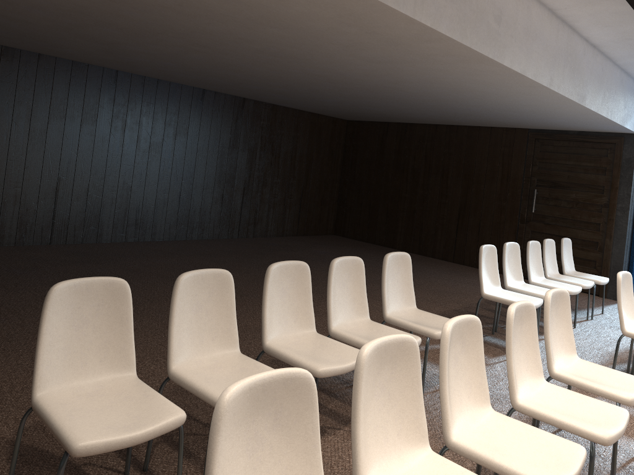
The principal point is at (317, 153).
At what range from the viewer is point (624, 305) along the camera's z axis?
14.8ft

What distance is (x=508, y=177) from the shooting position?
9.11 m

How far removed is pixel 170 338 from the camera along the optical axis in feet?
8.33

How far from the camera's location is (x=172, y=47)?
5355mm

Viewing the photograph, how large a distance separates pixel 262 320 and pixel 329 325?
55 cm

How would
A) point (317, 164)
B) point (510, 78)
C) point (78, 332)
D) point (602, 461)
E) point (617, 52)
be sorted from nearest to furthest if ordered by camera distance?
point (78, 332)
point (602, 461)
point (510, 78)
point (617, 52)
point (317, 164)

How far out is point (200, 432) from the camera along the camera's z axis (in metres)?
2.89

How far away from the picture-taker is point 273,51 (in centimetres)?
493

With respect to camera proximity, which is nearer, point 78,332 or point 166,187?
point 78,332

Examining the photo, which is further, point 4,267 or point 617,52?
point 617,52

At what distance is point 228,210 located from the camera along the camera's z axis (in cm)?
936

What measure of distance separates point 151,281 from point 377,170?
595 centimetres

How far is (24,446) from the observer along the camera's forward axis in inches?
101

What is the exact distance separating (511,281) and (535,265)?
2.35ft

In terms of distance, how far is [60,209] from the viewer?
23.8ft

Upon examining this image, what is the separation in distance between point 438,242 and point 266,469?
870 centimetres

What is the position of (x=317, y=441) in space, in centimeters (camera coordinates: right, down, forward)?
(0, 86, 162)

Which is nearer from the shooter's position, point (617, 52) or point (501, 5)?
point (501, 5)

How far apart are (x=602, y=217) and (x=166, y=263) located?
6327 mm

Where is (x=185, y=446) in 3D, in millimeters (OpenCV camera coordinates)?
(-664, 1479, 2740)

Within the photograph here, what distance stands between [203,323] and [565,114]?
5.63m

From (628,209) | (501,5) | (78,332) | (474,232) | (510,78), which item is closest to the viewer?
(78,332)

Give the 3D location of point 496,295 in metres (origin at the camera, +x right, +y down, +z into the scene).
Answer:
(1.65, 1.31, 4.99)
